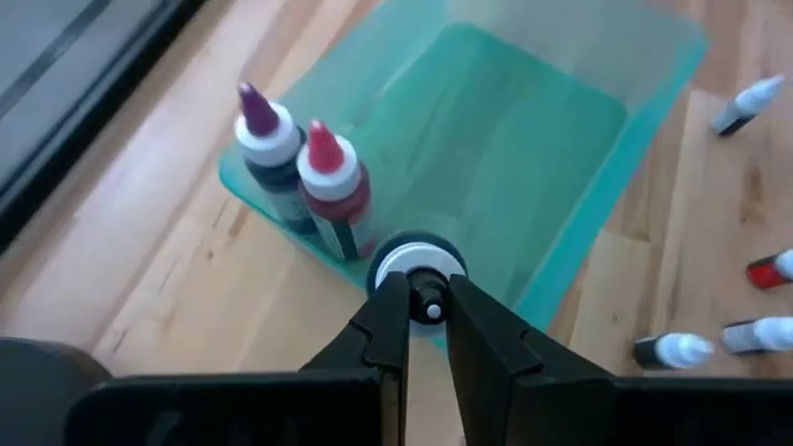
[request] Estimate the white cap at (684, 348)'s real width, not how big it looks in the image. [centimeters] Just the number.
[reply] 1.7
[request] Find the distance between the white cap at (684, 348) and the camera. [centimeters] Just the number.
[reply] 20.2
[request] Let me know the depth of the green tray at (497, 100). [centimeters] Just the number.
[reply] 31.3
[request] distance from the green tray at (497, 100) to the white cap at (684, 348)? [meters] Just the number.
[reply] 0.207
